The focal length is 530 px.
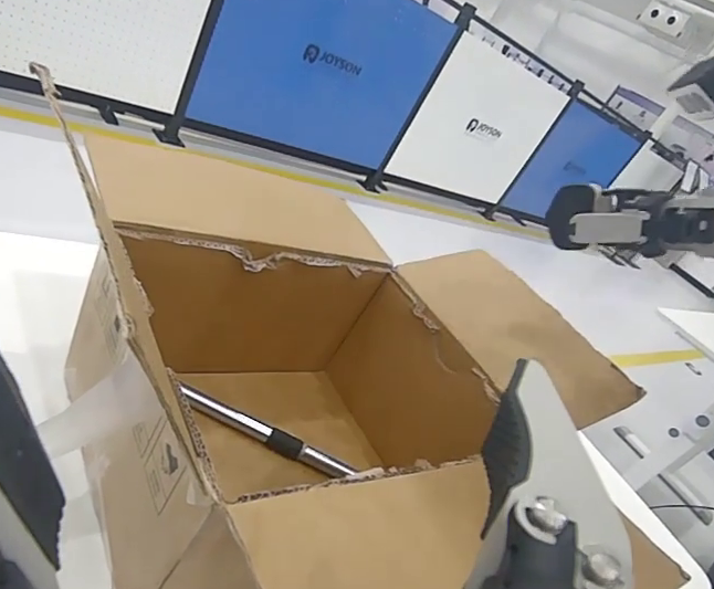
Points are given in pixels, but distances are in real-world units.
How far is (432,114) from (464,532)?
3365 millimetres

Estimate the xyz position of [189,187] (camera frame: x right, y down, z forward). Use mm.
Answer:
(-146, -95, 456)

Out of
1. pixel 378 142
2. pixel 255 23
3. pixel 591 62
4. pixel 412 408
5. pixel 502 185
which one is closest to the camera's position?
pixel 412 408

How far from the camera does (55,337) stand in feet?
1.503

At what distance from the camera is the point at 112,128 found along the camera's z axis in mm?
2341

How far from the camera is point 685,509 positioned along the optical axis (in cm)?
216.0

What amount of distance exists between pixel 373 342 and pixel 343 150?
2.815 m

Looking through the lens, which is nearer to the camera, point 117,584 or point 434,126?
point 117,584

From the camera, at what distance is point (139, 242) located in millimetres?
382

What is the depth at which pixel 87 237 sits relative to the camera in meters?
1.662

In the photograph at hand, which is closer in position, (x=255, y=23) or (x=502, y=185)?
(x=255, y=23)

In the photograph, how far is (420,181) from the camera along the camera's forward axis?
3745 mm

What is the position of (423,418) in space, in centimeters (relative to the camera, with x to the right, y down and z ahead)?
(6.5, 12.1, 52.6)

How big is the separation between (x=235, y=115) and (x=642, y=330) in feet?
9.879

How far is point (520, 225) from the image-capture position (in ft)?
15.021

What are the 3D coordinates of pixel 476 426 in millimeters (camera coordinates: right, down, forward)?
(106, 118, 488)

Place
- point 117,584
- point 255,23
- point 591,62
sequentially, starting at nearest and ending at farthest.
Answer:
point 117,584
point 255,23
point 591,62

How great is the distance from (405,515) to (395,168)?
3.397 metres

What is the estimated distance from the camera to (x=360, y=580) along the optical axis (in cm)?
23.7

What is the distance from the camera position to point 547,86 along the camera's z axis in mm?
3742

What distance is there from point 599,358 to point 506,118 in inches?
138.58

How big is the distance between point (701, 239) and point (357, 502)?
33.2 centimetres

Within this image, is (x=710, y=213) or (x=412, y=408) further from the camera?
(x=412, y=408)
